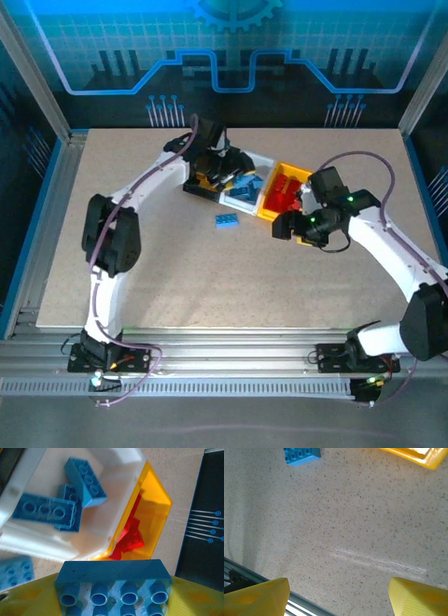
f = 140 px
| the loose blue lego at (302,455) distance from fingertips (centimeters) | 21 |
